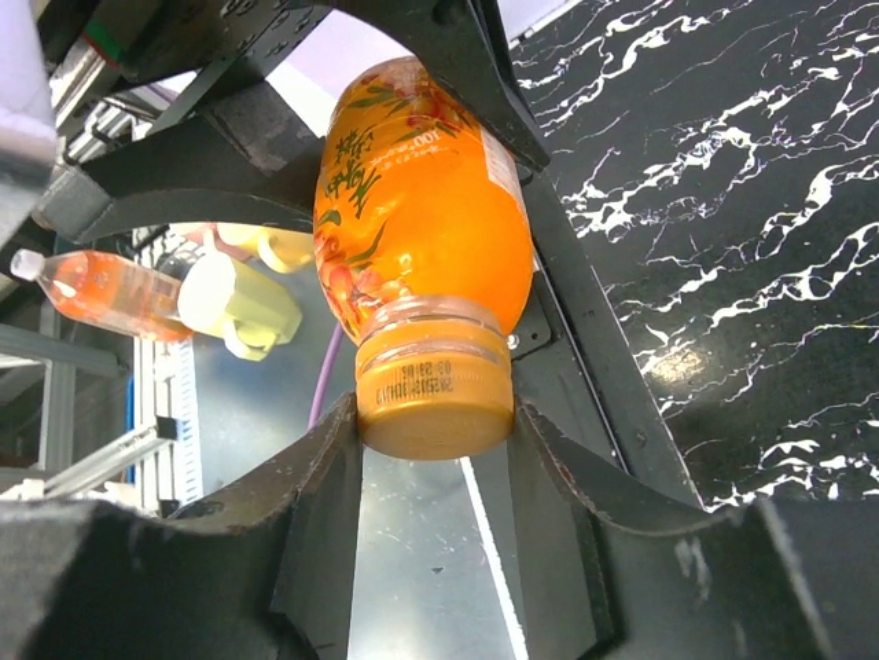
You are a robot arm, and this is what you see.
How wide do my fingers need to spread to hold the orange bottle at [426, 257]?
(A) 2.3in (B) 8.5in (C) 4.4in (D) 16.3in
A
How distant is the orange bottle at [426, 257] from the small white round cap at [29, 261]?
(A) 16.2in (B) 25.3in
B
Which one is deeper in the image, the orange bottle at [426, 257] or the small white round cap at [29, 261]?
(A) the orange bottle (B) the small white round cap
B
